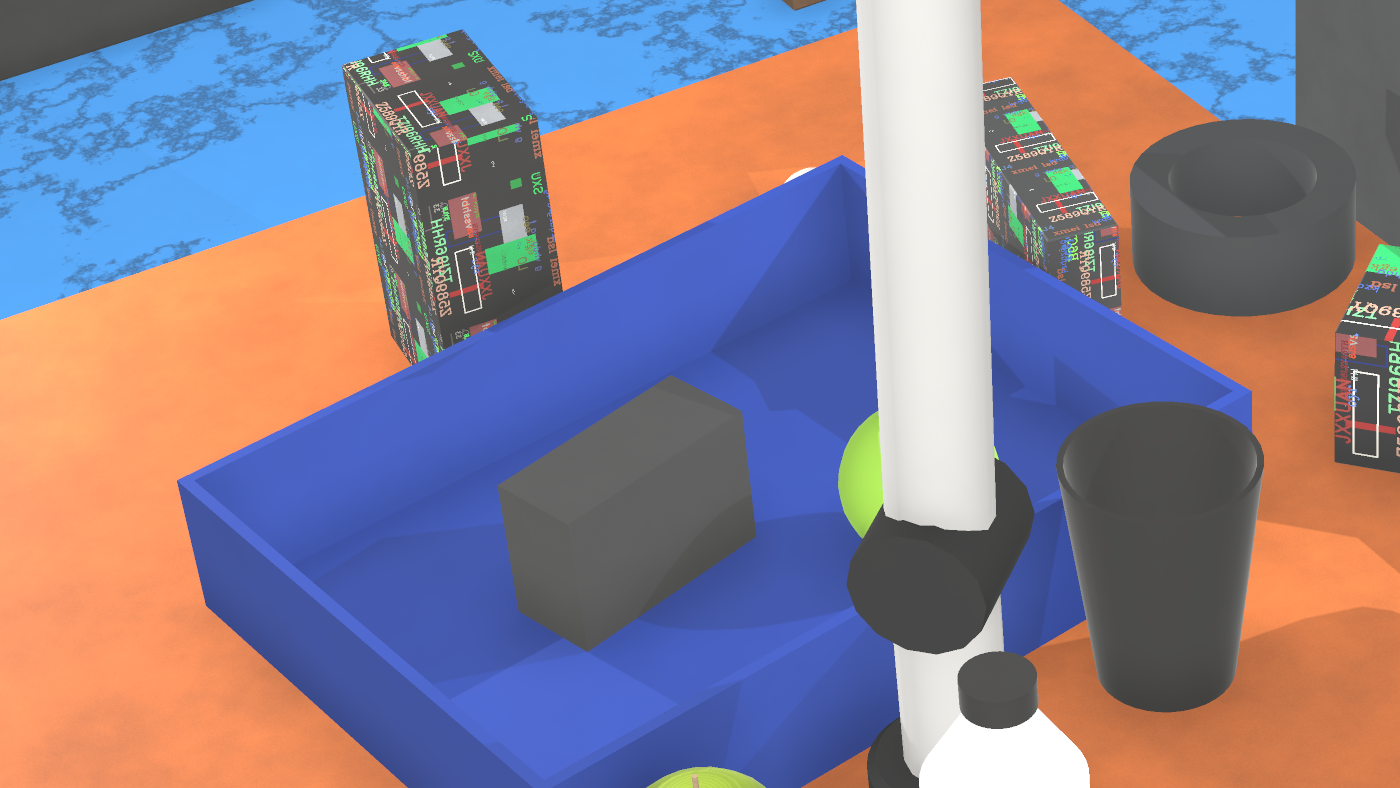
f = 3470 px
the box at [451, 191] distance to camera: 1.7 m
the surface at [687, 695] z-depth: 1.6 m
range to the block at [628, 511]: 1.6 m
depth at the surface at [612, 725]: 1.6 m
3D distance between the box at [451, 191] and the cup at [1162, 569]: 0.4 m
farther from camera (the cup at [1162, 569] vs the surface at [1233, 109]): the surface at [1233, 109]
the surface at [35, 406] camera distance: 1.8 m
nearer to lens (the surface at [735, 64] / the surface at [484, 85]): the surface at [484, 85]
